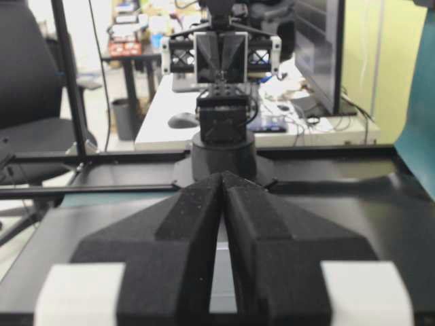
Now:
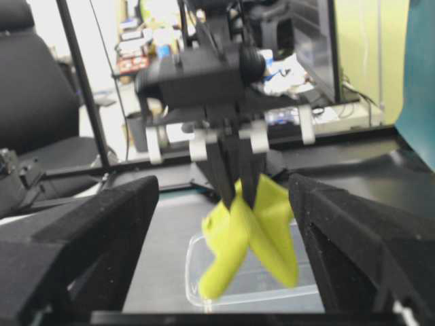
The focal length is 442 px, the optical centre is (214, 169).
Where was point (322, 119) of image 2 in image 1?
[316, 129]
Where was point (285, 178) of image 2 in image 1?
[274, 191]
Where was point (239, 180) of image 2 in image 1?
moved
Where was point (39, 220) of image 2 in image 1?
on the gripper
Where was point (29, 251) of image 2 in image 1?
on the gripper
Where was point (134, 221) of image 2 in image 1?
on the gripper
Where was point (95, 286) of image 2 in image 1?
on the gripper
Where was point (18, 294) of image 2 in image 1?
on the gripper
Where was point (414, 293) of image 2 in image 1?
on the gripper
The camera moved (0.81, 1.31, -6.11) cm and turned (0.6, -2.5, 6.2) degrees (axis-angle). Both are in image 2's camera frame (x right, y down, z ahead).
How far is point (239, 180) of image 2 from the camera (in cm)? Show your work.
Same point in image 1: it moved, so can't triangulate
Estimated depth ≈ 37.1 cm
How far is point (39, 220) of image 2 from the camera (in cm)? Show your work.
Same point in image 1: it moves with the camera, so can't triangulate
Estimated depth ≈ 9.9 cm
